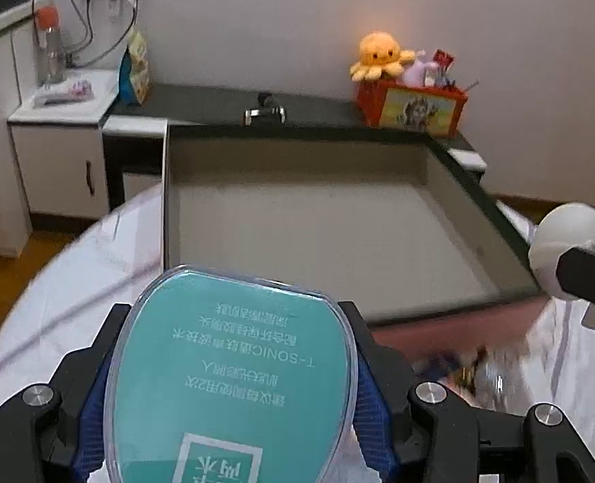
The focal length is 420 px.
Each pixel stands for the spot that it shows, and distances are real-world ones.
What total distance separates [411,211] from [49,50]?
1.245 meters

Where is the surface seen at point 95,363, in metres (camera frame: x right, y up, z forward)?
(-0.043, -0.028, 0.082)

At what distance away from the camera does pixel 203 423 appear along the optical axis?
78 mm

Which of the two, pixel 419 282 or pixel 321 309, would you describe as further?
pixel 419 282

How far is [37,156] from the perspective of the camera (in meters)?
1.056

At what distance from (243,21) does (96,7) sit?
1.624 feet

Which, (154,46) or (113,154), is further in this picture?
(154,46)

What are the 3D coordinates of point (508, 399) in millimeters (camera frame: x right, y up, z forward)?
(139, -103, 236)

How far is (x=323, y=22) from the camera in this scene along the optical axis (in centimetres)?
126.0

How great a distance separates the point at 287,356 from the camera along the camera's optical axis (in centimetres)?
9.0

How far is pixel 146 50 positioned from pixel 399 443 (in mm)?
1456

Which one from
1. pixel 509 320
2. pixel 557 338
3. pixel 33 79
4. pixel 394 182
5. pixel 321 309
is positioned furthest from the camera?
pixel 33 79

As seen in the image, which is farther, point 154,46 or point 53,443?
point 154,46

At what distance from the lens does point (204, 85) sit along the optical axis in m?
1.361

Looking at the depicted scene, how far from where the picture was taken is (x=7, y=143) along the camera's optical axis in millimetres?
983

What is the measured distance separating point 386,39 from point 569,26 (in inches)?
35.16

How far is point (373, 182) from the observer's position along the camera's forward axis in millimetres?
439

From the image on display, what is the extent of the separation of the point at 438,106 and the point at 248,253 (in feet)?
3.767

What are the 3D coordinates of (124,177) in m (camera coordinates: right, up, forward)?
(-0.510, 0.185, 1.162)

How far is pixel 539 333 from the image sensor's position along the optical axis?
31.4 cm

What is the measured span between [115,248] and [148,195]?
0.250 feet

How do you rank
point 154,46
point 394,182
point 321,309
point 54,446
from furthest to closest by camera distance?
point 154,46
point 394,182
point 321,309
point 54,446

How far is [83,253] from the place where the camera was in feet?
0.975
